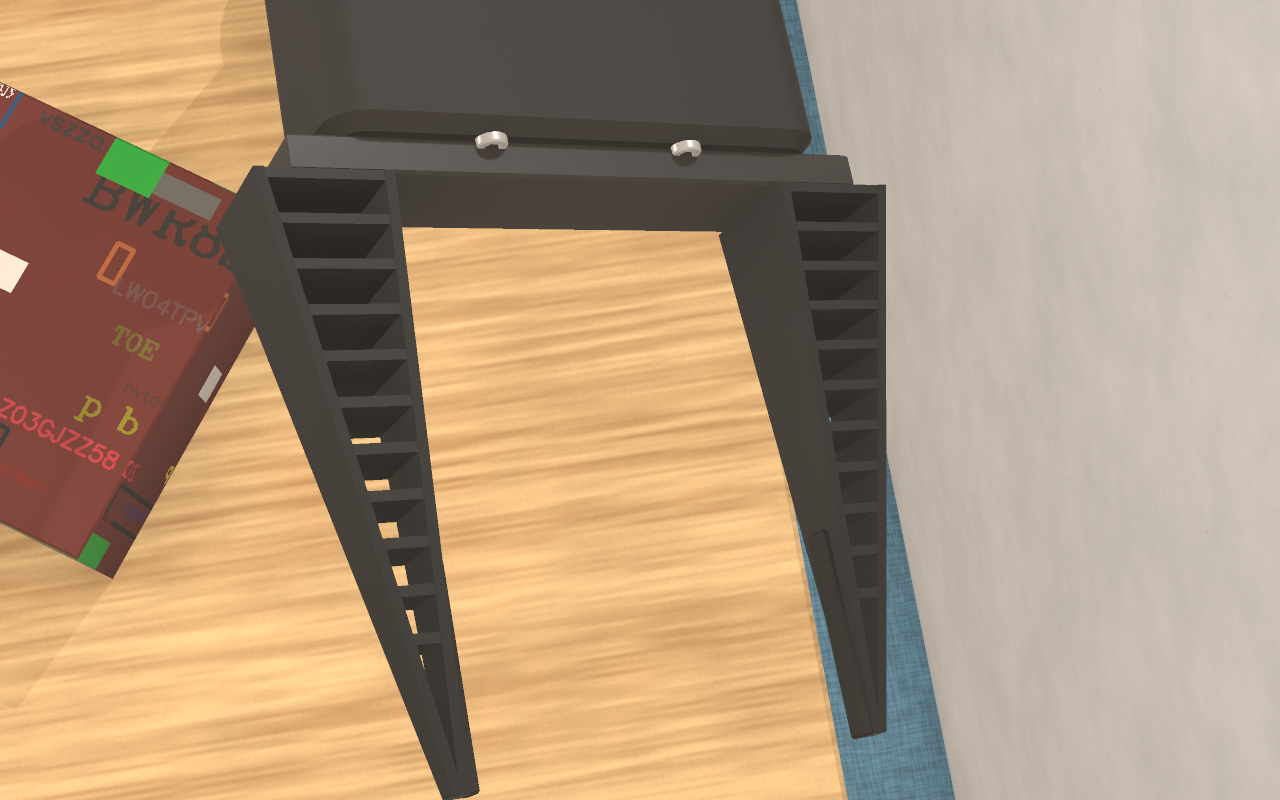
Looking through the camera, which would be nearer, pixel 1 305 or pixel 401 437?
pixel 401 437

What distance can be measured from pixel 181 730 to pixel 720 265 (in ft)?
0.797

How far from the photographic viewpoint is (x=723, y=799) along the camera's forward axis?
584mm

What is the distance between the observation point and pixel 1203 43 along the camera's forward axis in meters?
0.604

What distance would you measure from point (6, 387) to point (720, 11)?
0.356 meters

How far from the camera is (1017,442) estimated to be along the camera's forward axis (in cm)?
91.7

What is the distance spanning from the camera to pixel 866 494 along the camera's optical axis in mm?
288

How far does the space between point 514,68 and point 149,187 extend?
13.69 inches

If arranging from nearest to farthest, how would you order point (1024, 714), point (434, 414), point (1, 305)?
1. point (1, 305)
2. point (434, 414)
3. point (1024, 714)

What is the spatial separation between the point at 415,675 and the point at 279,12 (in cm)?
10.6

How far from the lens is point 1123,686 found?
2.625 ft

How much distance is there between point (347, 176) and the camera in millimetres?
255

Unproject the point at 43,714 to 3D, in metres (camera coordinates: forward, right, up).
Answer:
(0.587, -0.197, -0.104)

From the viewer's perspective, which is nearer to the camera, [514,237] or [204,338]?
[204,338]

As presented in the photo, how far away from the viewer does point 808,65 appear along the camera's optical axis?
4.409 feet

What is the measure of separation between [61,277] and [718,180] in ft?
1.166

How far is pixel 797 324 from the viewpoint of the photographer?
11.34 inches

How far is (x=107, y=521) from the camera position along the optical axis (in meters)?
0.568

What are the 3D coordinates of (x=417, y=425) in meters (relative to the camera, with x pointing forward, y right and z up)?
(0.251, -0.031, -0.004)

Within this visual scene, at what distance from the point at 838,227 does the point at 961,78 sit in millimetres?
653

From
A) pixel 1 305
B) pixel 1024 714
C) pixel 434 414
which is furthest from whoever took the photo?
pixel 1024 714

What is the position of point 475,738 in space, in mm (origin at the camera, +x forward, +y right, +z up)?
(588, -55, -112)
